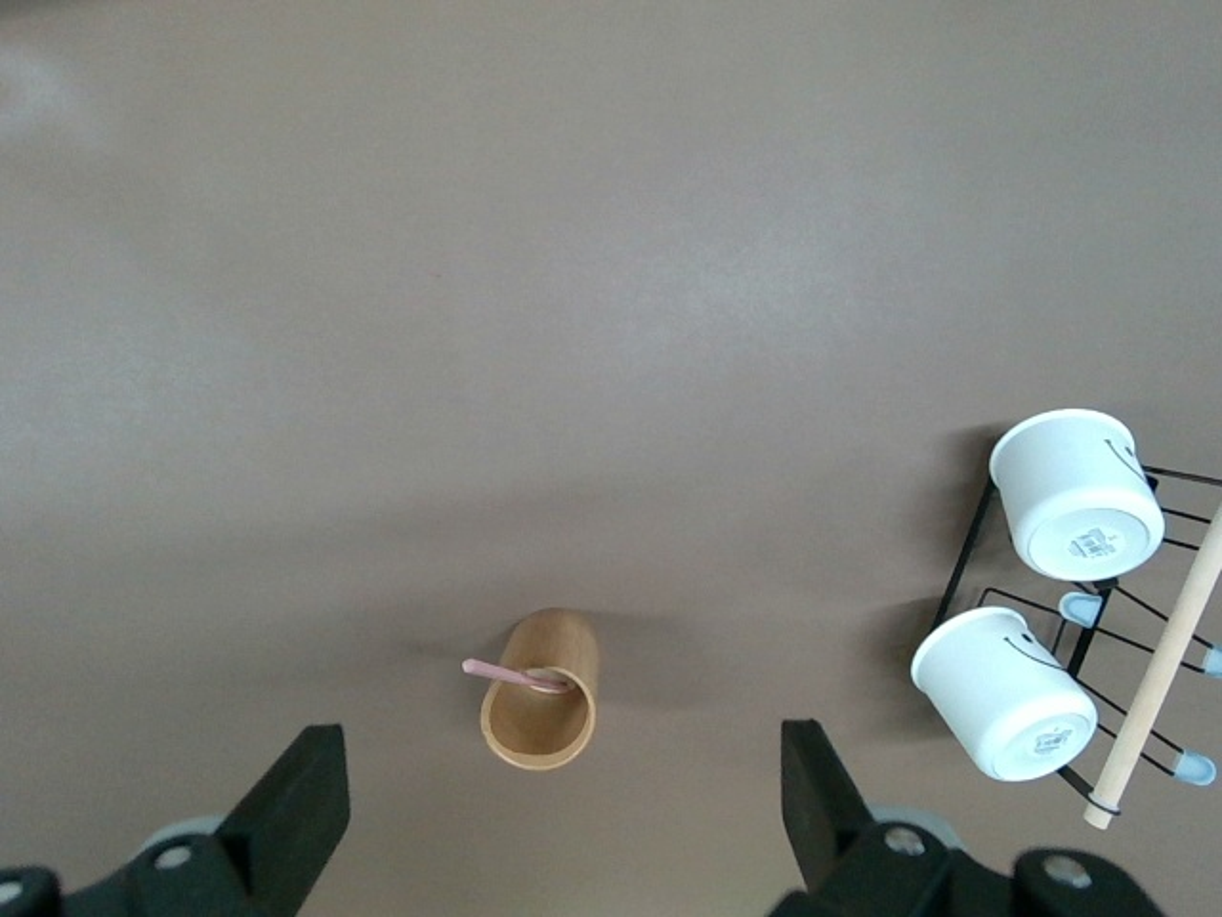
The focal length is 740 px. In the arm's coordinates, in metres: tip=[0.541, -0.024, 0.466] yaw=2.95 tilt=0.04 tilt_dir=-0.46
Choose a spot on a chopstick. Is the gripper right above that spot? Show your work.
Chopstick: pixel (501, 673)
Spot straight below the gripper: (621, 475)
Offset right in the image ~ -0.080 m
Offset up in the image ~ -0.123 m
Image right, in the arm's axes = (cos(yaw), sin(yaw)) = (cos(2.95), sin(2.95)) = (-0.982, 0.190)
Image up, in the arm's axes = (-sin(yaw), cos(yaw)) = (-0.190, -0.982)
Move = offset right * image right + offset up * image up = -0.080 * (-0.982, 0.190) + (-0.123) * (-0.190, -0.982) = (0.102, 0.106) m
New position = tip + move = (0.541, -0.024) + (0.102, 0.106) = (0.643, 0.082) m
Distance to move = sqrt(0.102**2 + 0.106**2) = 0.147 m
Lined up (within 0.02 m)? 0.147 >= 0.02, so no
